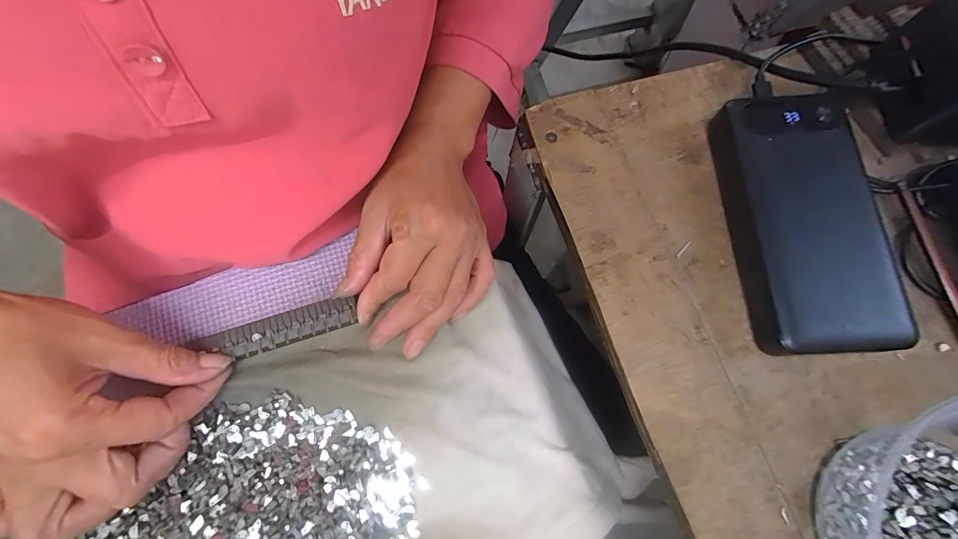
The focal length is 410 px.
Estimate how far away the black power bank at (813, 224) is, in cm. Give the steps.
Edge pixels: (778, 96), (840, 353)
Real size ≈ 15.5 cm
Apparent size = sqrt((840 - 778)^2 + (353 - 96)^2) = 264 px
Distance = focal length * real size / apparent size = 410 * 15.5 / 264 = 24.1 cm
